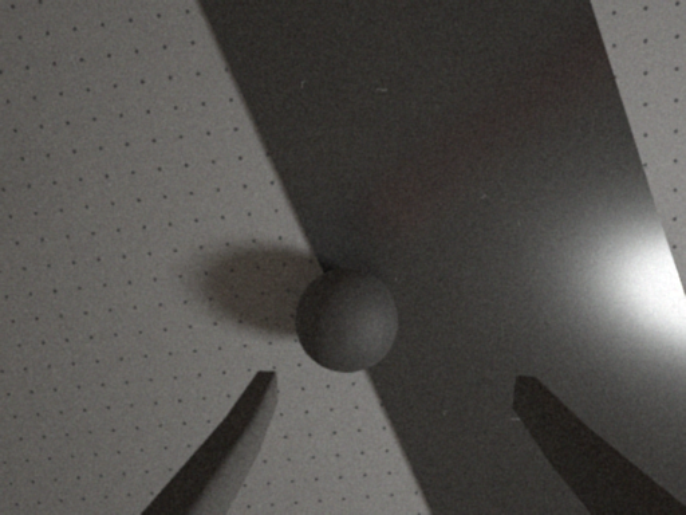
[request] Quick check: how far is the ball at (346, 321) from the surface at (215, 311)?
(A) 132 millimetres
(B) 86 millimetres
[reply] A
[request] How far is the surface at (215, 311) from me, looking through this camera?
(A) 624 millimetres
(B) 307 millimetres
(C) 1269 millimetres
(D) 151 millimetres
[reply] B
[request] Do you think the surface at (232, 125) or the ball at (346, 321) is closer to the camera?
(A) the surface at (232, 125)
(B) the ball at (346, 321)
[reply] B
[request] Length of the straight line joining the surface at (319, 388) and the surface at (598, 62)?
(A) 1419 millimetres
(B) 674 millimetres
(C) 320 millimetres
[reply] C
